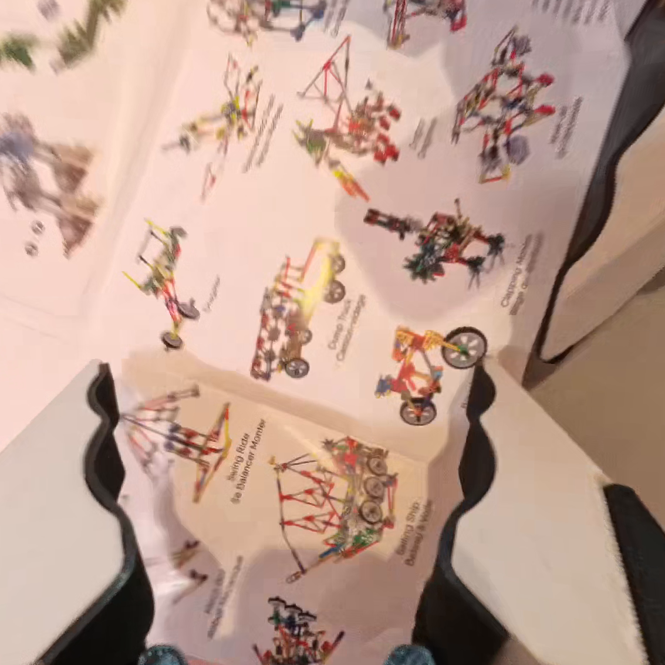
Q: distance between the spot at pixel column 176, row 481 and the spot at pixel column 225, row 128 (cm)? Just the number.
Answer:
11.8
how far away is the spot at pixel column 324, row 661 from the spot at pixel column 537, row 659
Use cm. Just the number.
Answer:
9.3
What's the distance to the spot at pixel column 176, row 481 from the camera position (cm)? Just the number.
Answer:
13.9
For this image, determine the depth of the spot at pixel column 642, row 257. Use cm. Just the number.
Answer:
11.2
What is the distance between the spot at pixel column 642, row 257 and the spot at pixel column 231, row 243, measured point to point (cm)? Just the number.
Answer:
11.0
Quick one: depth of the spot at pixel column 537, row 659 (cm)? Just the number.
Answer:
5.6
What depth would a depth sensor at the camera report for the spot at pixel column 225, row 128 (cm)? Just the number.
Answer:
16.8
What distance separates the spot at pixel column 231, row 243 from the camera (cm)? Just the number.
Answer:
15.7
